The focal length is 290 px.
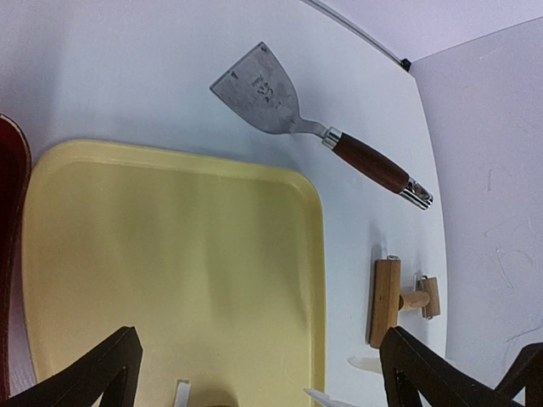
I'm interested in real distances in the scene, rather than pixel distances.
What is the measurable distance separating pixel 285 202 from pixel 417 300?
9.85 inches

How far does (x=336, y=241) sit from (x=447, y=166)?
1.373 feet

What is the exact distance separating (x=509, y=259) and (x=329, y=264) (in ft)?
1.49

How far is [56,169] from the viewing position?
13.4cm

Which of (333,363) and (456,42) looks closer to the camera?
(333,363)

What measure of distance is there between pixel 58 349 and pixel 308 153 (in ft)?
0.83

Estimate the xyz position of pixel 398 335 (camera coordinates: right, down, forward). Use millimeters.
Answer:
(46, 46, 83)

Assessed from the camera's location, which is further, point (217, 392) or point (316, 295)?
point (316, 295)

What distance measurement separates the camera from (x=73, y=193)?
0.460 ft

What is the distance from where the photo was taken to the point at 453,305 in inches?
19.87

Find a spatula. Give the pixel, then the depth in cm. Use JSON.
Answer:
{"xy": [259, 94], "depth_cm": 24.2}

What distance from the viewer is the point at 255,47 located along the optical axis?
0.25m

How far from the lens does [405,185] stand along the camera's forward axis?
0.25 meters

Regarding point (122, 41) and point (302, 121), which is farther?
point (302, 121)

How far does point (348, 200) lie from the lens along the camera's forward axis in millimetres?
302

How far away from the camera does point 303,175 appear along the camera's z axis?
263 mm

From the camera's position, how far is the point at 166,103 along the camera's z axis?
18.7 centimetres

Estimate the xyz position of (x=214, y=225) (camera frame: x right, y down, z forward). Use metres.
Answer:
(-0.034, 0.018, 0.196)
